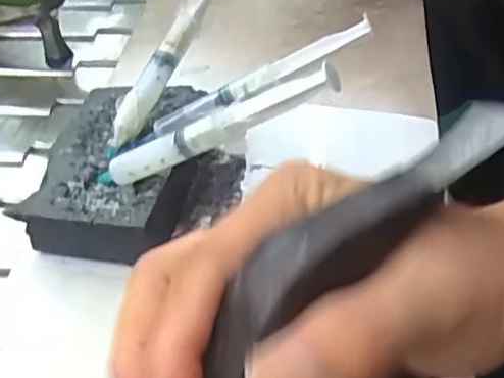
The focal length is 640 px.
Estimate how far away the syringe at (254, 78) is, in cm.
36.0
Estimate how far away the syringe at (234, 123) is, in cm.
33.4
